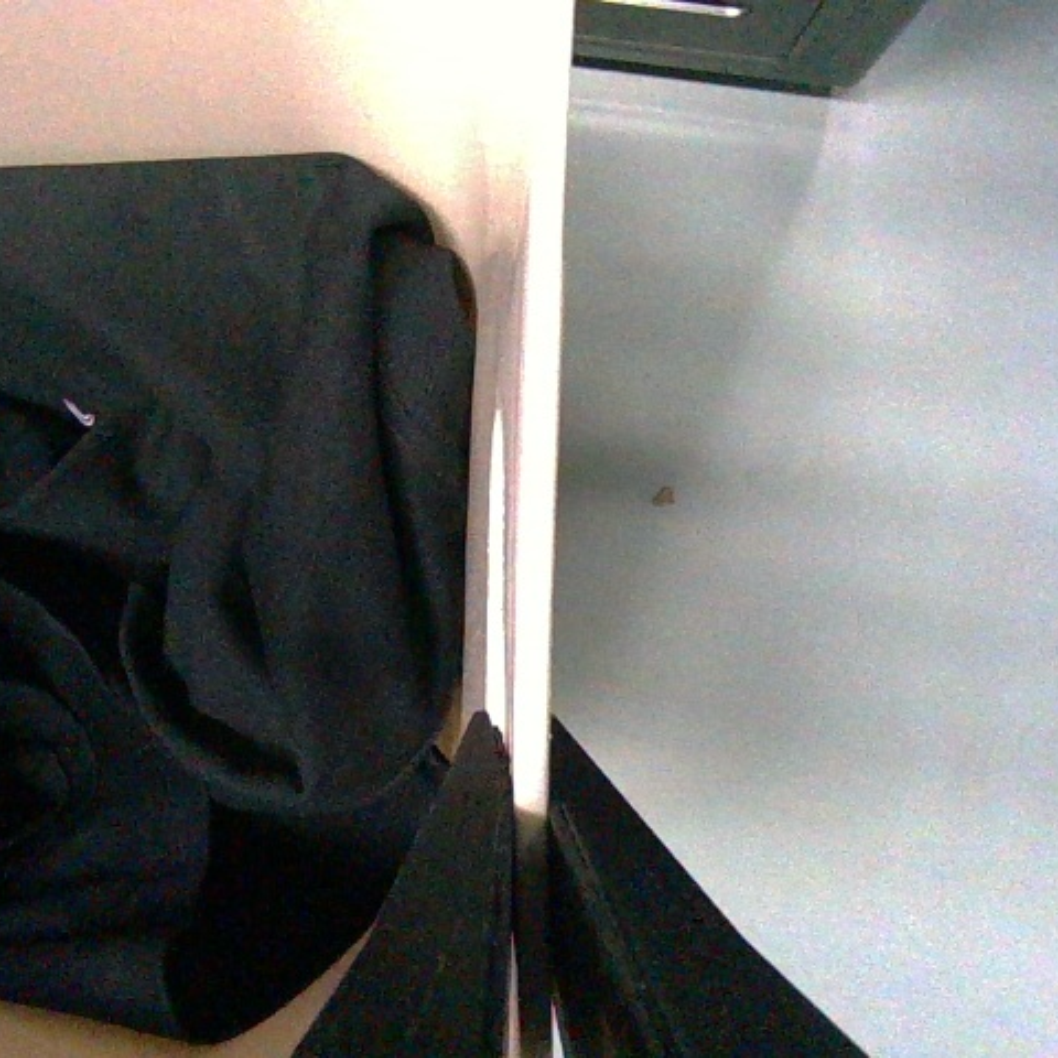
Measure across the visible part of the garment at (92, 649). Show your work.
Actual size ≈ 23.6 cm
Endpoints: (92, 166), (92, 1015)
Size in pixels = 1015 − 166 = 849 px
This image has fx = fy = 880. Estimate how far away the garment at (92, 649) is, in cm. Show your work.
Distance = focal length × actual size ÷ size in pixels = 880 × 23.6 ÷ 849 = 24.5 cm
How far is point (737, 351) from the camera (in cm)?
34.9
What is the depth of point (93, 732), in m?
0.269
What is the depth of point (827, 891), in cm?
34.1
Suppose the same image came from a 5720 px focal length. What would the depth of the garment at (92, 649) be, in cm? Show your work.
Distance = focal length × actual size ÷ size in pixels = 5720 × 23.6 ÷ 849 = 159.0 cm
